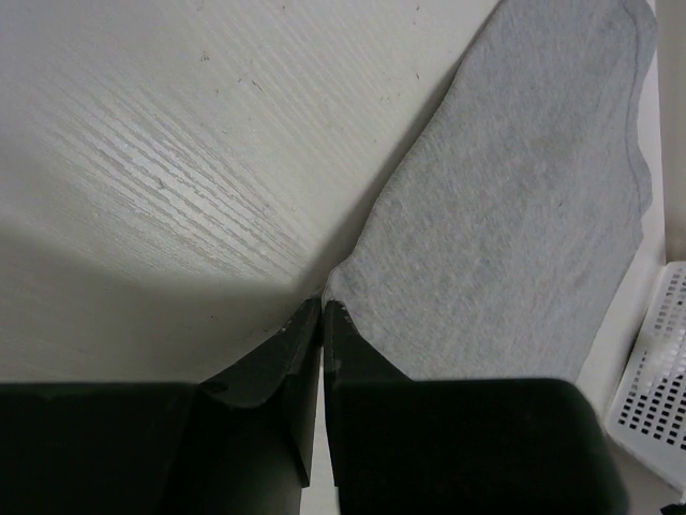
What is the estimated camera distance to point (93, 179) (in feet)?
0.318

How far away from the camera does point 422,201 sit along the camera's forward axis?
0.181m

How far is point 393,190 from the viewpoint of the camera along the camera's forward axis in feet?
0.543

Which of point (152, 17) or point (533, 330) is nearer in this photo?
point (152, 17)

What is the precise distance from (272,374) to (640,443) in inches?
25.79

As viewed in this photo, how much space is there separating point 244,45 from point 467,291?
167 millimetres

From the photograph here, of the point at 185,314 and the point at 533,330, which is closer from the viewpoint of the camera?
the point at 185,314

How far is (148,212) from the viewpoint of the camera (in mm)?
107

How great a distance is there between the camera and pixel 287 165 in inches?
5.23

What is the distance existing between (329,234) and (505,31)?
0.448 ft

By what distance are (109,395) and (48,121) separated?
0.082 metres

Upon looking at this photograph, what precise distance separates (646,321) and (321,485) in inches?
24.85

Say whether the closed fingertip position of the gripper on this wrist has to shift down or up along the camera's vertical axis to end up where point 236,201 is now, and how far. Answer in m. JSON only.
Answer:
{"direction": "up", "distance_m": 0.035}

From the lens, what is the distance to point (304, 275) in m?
0.148

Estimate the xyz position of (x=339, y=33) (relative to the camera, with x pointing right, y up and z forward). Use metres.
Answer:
(0.001, 0.075, 0.135)

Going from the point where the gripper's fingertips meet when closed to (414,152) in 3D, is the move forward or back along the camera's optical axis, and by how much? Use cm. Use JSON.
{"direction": "forward", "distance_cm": 2.1}

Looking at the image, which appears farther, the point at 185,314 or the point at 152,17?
the point at 185,314

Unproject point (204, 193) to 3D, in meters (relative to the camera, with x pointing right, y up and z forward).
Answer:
(-0.036, 0.019, 0.116)

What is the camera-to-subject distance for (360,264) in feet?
0.533

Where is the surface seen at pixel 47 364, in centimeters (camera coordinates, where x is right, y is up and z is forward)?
(-6.9, -2.4, 9.9)

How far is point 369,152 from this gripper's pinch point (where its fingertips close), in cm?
6.1

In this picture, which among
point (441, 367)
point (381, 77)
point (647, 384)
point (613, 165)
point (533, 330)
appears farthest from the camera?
point (647, 384)

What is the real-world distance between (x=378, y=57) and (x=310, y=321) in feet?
0.319

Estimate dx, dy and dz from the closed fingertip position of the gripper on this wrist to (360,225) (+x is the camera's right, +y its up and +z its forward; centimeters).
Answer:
(1.5, 3.1, 1.3)

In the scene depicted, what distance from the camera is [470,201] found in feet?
0.678

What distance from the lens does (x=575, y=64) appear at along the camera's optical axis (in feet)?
0.851

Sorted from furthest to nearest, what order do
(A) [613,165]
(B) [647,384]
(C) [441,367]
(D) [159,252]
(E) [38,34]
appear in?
(B) [647,384] > (A) [613,165] > (C) [441,367] > (D) [159,252] > (E) [38,34]
